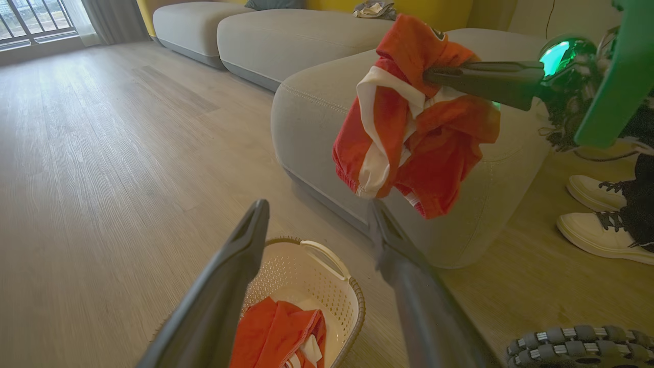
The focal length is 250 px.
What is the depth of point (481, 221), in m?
0.39
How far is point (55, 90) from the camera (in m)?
1.53
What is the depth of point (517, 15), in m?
1.27
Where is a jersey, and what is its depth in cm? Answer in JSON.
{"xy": [424, 148], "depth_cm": 23.1}
